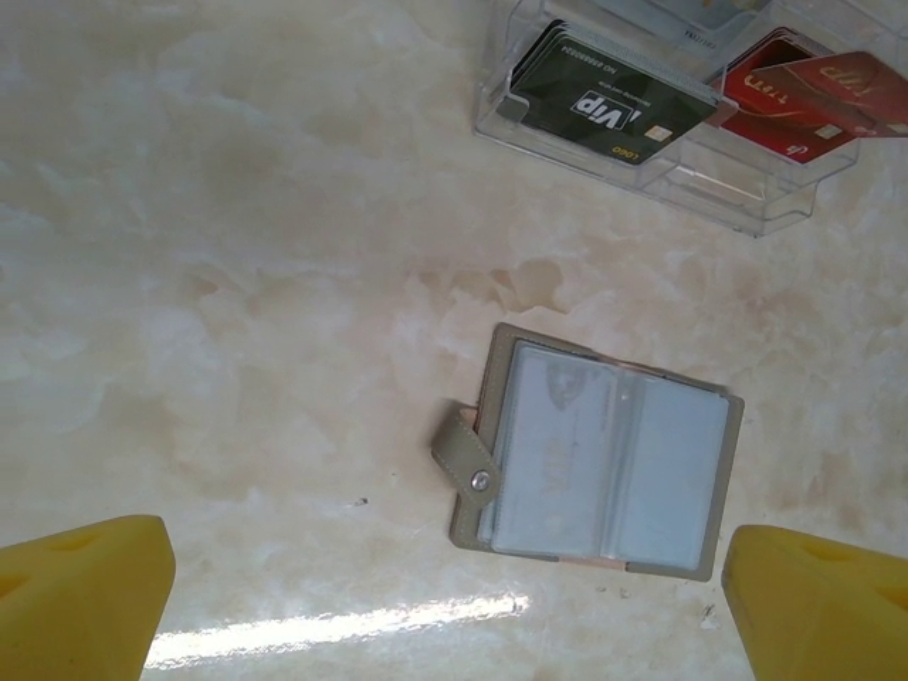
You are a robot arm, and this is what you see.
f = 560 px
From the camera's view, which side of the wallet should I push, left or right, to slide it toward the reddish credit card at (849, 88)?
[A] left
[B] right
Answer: [A]
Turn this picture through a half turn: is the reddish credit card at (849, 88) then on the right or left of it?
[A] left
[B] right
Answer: [A]
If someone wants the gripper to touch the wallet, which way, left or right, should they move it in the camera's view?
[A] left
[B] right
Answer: [B]
